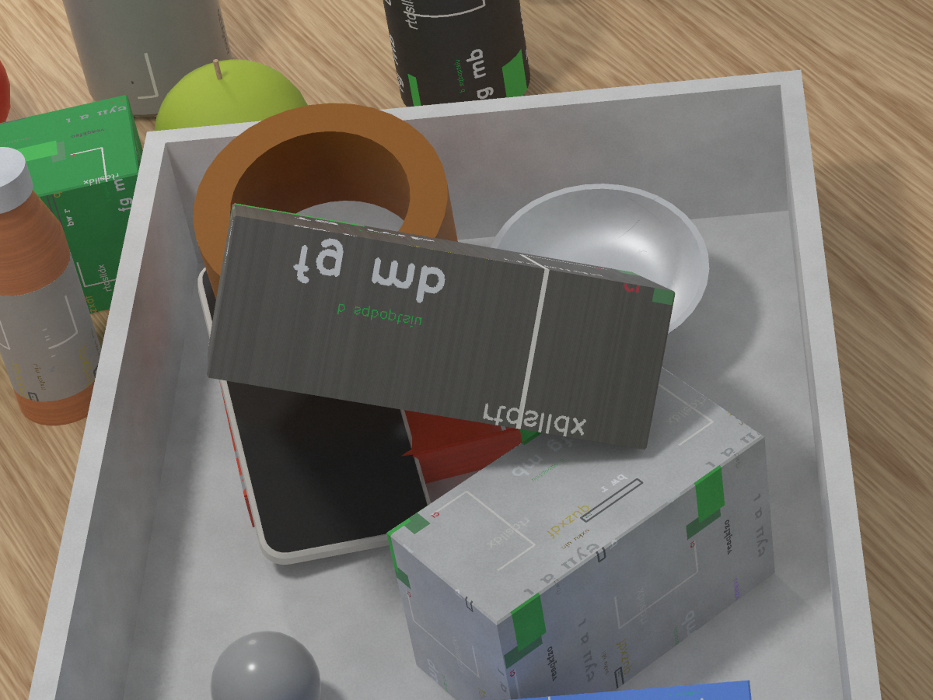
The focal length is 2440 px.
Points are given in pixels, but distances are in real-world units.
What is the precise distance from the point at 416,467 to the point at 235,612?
0.317 feet

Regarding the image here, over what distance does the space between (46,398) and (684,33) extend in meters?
0.391

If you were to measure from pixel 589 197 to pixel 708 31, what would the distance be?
209 mm

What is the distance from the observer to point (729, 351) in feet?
3.499

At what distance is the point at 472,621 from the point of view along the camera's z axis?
34.70 inches

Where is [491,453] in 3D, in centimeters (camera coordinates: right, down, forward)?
(1.1, 4.4, 102.8)

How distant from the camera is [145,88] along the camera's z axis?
1246 mm

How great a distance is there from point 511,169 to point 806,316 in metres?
0.197

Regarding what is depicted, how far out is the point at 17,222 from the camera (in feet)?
3.376

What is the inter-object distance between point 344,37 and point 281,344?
0.434 m

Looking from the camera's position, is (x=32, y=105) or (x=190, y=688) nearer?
(x=190, y=688)

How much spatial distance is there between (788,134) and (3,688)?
0.406 metres

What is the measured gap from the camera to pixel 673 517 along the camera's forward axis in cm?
90.3

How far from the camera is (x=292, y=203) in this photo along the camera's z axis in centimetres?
107.2

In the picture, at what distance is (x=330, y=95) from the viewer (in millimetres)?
1258

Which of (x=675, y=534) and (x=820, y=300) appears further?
(x=820, y=300)

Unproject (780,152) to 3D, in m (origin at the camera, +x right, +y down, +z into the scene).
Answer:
(0.143, -0.090, 1.111)

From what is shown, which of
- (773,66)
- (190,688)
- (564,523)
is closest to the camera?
(564,523)

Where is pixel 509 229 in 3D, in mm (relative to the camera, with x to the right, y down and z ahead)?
(19, -53, 1071)

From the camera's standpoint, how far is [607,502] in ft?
2.955

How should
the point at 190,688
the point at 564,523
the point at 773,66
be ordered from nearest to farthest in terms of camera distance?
the point at 564,523 < the point at 190,688 < the point at 773,66

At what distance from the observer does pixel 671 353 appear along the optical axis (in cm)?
107.1
